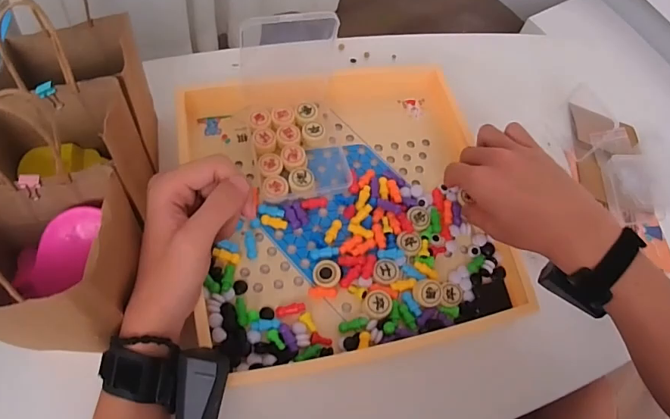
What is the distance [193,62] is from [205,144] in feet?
0.391

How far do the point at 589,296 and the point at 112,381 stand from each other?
1.181 feet

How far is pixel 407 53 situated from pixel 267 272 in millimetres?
329

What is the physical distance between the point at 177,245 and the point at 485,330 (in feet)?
0.883

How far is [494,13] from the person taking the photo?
1.645 metres

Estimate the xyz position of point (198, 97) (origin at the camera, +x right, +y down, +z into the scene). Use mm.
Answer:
(-148, -120, 480)

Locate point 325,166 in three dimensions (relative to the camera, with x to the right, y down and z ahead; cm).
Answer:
(-0.9, -4.4, 47.4)

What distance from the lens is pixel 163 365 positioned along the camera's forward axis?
0.304 metres

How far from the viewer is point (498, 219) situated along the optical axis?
0.371 metres

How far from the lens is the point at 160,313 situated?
11.77 inches

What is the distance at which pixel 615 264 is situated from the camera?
309 mm

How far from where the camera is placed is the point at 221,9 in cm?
94.6

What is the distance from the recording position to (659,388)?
277 millimetres

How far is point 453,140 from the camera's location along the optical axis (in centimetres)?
50.6

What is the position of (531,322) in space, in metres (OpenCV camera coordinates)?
(0.177, 0.104, 0.390)

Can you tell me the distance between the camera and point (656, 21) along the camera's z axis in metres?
1.241
